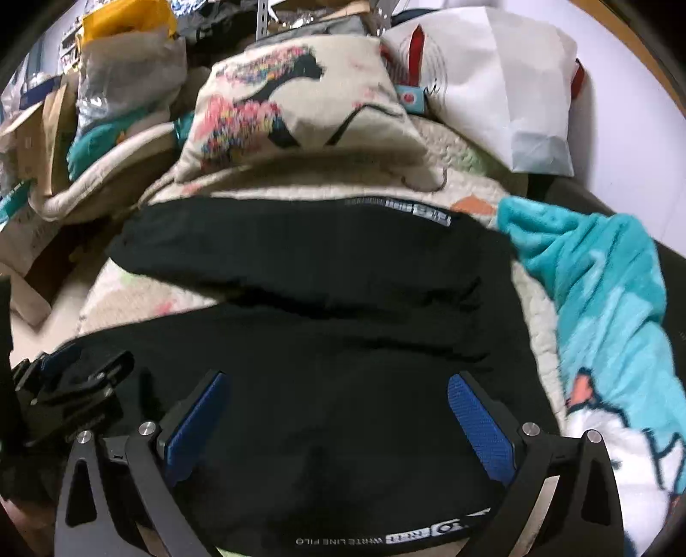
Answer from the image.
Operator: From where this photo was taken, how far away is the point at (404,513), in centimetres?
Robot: 12.4 centimetres.
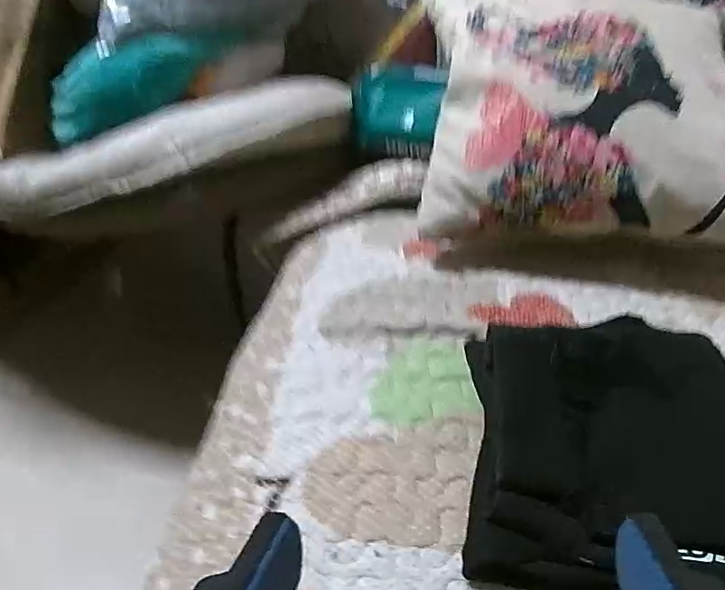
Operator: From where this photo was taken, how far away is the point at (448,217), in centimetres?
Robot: 46.5 centimetres.
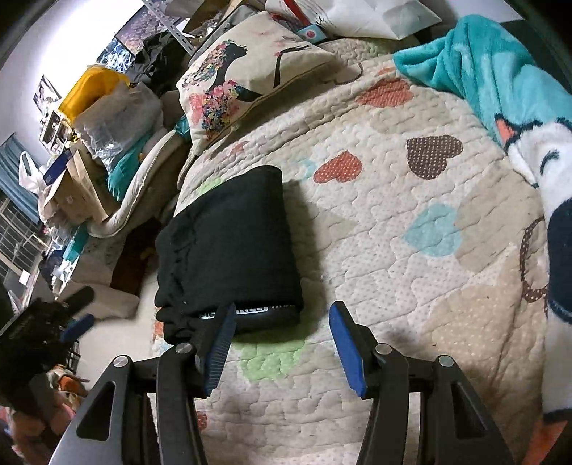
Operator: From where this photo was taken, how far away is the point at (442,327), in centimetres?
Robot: 11.8 centimetres.
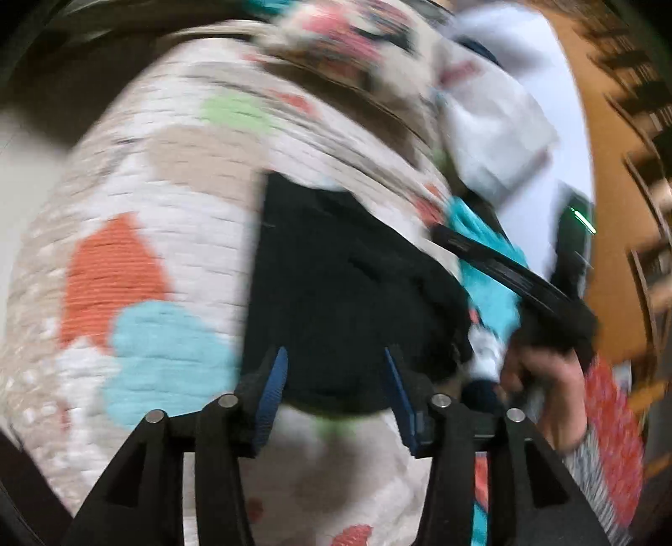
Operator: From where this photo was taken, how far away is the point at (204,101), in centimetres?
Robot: 19.9 centimetres.
